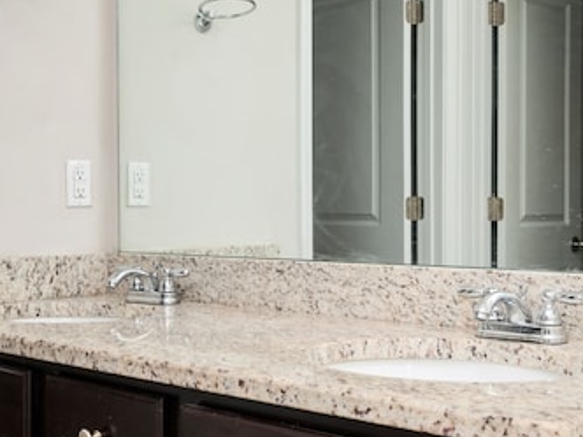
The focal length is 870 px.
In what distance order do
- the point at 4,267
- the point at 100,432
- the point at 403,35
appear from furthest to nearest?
the point at 4,267, the point at 403,35, the point at 100,432

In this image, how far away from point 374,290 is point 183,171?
671mm

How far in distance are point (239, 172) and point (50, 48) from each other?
544 millimetres

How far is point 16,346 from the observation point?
146 centimetres

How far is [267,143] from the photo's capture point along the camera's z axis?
1.90 metres

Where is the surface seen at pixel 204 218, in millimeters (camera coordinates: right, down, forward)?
(-200, 0, 2039)

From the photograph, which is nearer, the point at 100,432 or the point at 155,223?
the point at 100,432

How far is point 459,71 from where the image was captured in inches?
60.2

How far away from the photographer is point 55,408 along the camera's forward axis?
1.42m

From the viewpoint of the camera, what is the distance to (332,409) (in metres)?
0.99

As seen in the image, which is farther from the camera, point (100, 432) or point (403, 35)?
point (403, 35)

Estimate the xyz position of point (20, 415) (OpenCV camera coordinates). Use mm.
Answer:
(-451, 328, 1484)

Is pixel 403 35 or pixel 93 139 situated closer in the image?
pixel 403 35

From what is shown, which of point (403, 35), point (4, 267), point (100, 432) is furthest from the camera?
point (4, 267)

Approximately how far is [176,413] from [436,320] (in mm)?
525

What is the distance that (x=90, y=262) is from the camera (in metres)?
2.15

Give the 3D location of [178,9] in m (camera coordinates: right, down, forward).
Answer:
(-0.27, -0.49, 2.09)

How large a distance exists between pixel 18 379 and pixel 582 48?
3.51 feet

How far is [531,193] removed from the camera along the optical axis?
56.5 inches

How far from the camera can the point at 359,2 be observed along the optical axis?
171 centimetres

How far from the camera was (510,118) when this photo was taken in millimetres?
1468

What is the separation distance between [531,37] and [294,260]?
663 mm

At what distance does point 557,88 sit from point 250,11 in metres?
0.78
